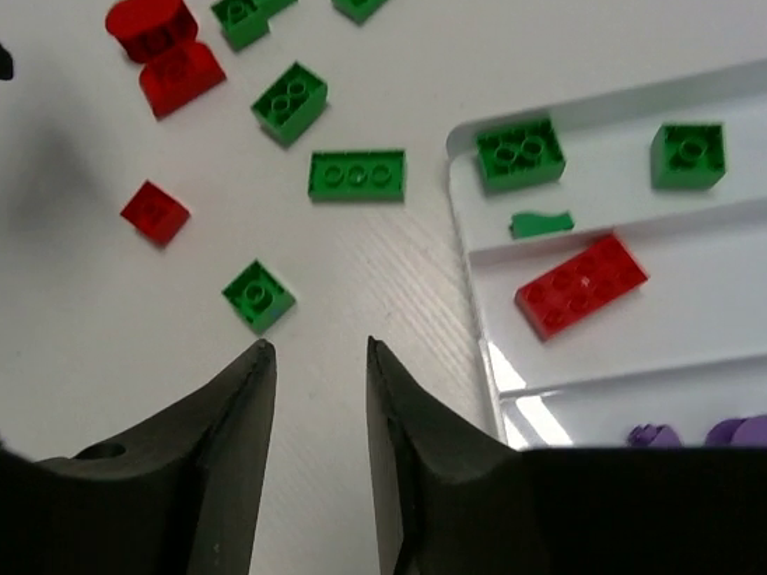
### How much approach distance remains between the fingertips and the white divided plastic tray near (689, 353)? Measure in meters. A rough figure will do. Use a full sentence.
To be level with the white divided plastic tray near (689, 353), the gripper must still advance 0.08 meters.

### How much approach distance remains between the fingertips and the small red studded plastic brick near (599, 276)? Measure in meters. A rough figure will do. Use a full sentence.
To be level with the small red studded plastic brick near (599, 276), the gripper must still advance 0.12 meters.

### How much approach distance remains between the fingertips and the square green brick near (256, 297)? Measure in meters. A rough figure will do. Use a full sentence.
To be level with the square green brick near (256, 297), the gripper must still advance 0.14 meters.

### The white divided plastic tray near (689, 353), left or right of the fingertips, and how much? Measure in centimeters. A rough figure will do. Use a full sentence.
The side offset from the fingertips to the white divided plastic tray near (689, 353) works out to 20 centimeters right.

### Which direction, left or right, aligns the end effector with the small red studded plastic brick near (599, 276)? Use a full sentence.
Compared with the jaws, the small red studded plastic brick near (599, 276) is off to the right.

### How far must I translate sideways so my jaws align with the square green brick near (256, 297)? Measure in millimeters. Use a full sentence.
In the left-right direction, the square green brick near (256, 297) is displaced from the claw by 50 millimeters left.

